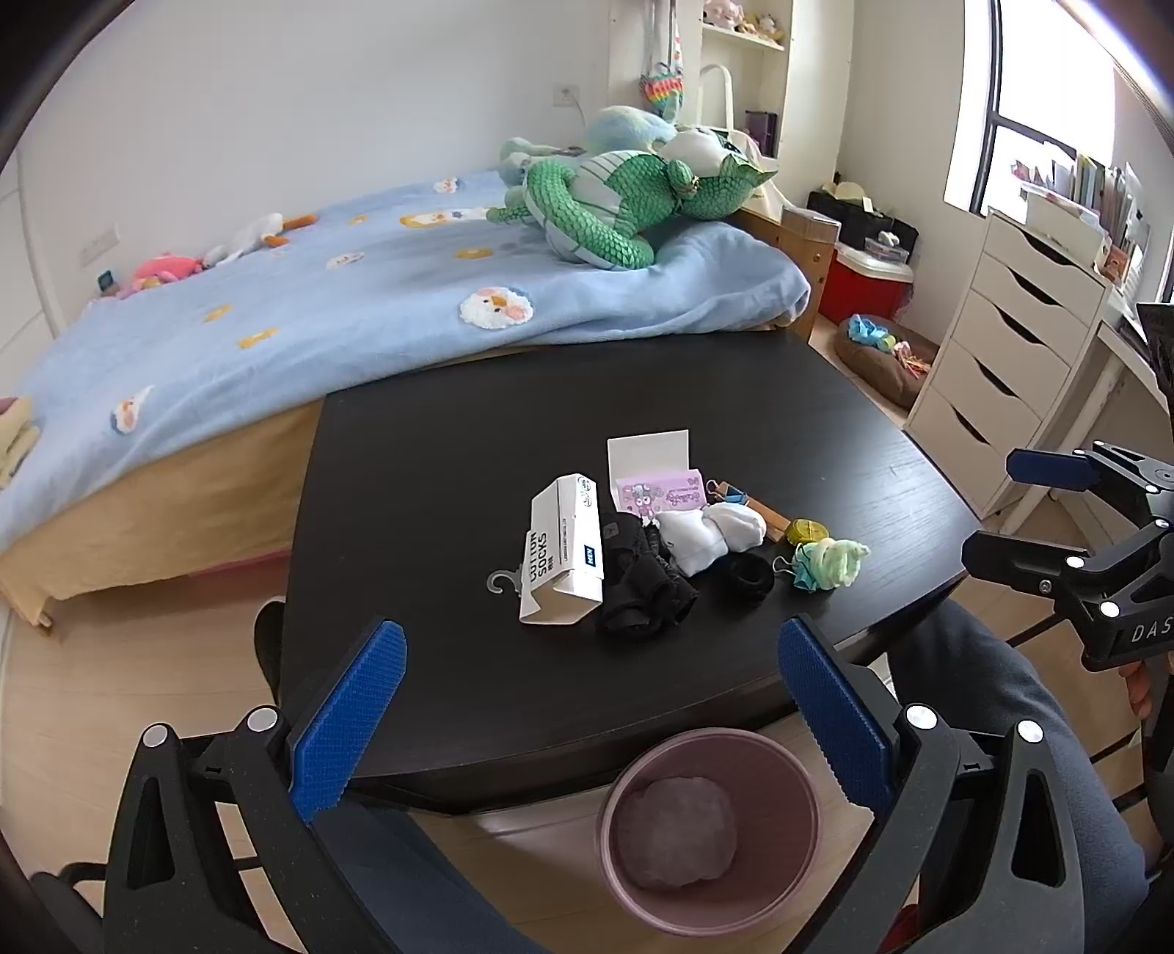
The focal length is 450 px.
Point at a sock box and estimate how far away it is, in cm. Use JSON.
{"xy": [565, 547], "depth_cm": 23.1}
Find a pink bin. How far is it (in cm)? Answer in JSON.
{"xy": [708, 823], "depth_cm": 44.1}
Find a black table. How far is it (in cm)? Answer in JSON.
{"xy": [440, 441], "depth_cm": 37.4}
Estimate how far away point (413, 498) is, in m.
0.329
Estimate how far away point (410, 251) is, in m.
0.710
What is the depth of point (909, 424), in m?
1.008
